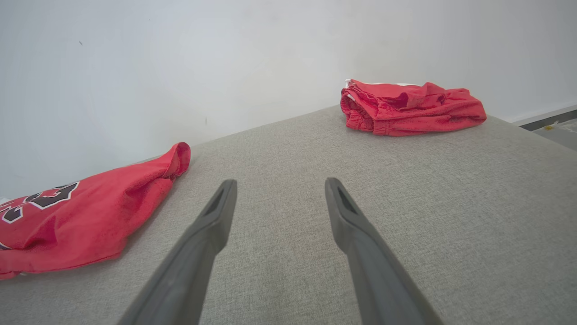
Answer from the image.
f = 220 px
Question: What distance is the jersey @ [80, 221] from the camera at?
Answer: Estimated at 209 mm.

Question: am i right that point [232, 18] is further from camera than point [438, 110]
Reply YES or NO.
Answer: YES

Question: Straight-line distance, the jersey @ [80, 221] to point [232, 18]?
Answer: Best guess: 498 mm.

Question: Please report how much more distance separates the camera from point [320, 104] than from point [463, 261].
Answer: 461 mm more distance.

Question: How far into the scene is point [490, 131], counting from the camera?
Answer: It's about 266 mm away.

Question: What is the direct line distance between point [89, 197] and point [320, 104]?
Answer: Roughly 538 mm in a straight line.

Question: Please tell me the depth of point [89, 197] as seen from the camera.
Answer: 232 mm, roughly.

